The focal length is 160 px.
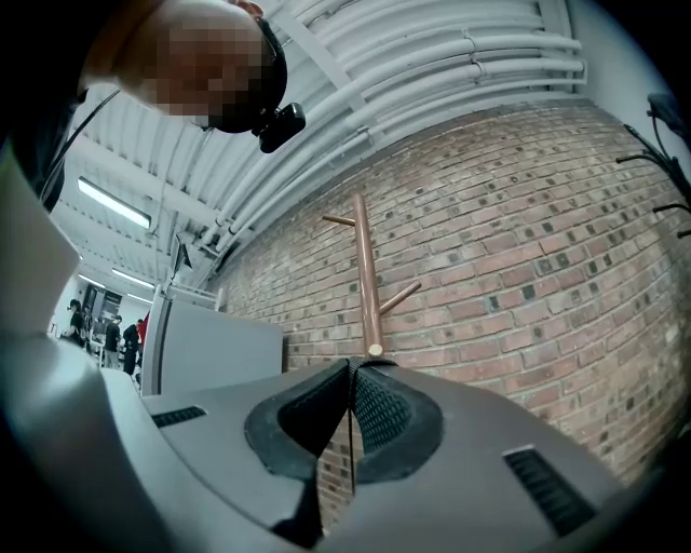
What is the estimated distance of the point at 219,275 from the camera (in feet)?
7.397

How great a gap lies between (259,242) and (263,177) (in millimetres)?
637

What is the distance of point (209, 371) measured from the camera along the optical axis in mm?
408

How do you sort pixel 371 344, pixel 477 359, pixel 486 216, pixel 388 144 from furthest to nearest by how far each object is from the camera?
pixel 388 144 → pixel 486 216 → pixel 477 359 → pixel 371 344

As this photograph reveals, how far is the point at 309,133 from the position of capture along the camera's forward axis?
996mm

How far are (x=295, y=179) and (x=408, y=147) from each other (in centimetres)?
81.9

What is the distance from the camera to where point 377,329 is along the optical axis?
0.247 m

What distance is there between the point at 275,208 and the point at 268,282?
0.872m

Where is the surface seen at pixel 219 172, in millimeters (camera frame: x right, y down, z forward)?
(-1334, -1104, 1273)

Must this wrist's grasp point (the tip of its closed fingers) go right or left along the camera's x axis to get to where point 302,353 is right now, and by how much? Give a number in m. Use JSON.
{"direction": "left", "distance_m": 0.200}

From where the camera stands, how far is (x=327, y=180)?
117.4cm

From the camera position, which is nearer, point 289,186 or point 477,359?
point 477,359

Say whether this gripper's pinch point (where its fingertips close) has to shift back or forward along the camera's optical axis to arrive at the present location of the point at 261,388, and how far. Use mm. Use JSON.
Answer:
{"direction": "back", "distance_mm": 49}

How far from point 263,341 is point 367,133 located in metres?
1.302

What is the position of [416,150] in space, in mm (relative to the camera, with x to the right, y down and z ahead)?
(396, -727, 755)

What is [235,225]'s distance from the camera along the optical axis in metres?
1.417

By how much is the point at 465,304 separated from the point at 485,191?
0.449 metres

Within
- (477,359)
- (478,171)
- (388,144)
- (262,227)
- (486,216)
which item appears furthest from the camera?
(262,227)

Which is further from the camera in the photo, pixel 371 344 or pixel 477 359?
pixel 477 359

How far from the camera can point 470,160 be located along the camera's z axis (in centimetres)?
54.2

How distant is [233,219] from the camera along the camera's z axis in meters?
1.517

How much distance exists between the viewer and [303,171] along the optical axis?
1.059 meters

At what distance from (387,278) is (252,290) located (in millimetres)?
1169

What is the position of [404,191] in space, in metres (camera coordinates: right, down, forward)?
(0.271, -0.406, 0.697)

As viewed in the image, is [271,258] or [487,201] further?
[271,258]

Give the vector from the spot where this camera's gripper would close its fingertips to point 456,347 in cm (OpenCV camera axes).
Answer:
(31.9, 14.7, 28.8)

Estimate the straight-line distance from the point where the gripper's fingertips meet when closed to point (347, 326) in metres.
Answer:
0.538
